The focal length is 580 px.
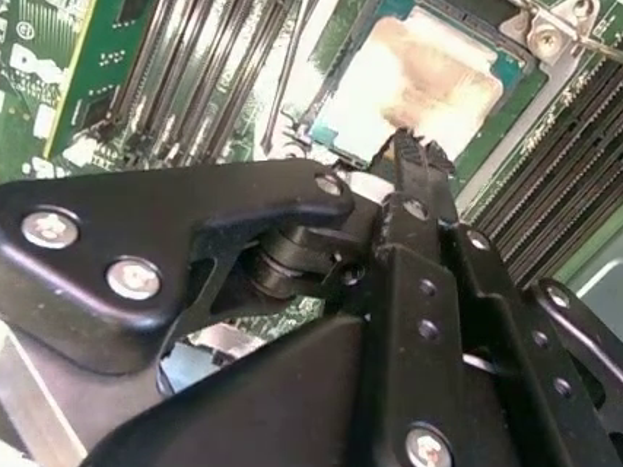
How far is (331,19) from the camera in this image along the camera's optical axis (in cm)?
16.3

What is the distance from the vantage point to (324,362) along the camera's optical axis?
76mm

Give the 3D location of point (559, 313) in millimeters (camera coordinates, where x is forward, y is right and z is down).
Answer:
(108, 47, 15)

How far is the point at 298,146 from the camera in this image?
18.5cm

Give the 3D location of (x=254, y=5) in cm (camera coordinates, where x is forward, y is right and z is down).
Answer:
(16.3, -1.6, -6.5)

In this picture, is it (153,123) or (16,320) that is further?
(153,123)

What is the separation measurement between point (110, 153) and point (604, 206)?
0.17 meters

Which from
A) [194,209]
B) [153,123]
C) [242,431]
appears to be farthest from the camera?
[153,123]

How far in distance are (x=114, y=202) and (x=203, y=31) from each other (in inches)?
4.07

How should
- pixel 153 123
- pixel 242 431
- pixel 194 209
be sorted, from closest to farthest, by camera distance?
pixel 242 431 < pixel 194 209 < pixel 153 123

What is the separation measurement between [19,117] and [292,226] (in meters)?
0.14

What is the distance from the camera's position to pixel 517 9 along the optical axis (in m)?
0.15

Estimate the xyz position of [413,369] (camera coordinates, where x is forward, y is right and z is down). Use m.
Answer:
(0.073, 0.013, 0.017)

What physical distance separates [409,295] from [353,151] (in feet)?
0.33

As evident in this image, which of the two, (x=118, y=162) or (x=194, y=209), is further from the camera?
(x=118, y=162)

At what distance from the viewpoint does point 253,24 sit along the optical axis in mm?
166

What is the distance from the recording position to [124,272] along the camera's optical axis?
7.1cm

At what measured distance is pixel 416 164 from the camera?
14.6 centimetres

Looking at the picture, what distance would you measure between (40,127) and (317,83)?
9.4 cm

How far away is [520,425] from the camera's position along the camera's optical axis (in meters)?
0.08

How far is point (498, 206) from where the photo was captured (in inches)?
7.59
